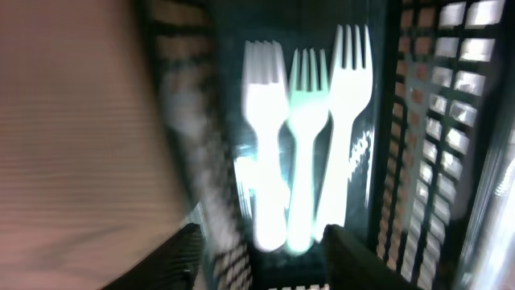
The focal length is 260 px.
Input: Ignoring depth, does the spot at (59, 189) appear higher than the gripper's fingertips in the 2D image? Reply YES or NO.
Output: YES.
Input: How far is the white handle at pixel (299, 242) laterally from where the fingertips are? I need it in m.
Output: Right: 0.035 metres.
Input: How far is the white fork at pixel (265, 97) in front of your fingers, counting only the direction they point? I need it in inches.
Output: Roughly 3.7 inches.
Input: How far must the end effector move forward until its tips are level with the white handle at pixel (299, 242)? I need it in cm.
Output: Roughly 9.2 centimetres.
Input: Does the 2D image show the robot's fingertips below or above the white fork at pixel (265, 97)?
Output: Below.
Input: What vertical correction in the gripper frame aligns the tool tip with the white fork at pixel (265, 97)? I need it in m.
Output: Up: 0.026 metres.
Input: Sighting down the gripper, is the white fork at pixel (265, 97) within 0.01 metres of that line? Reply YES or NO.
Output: NO.
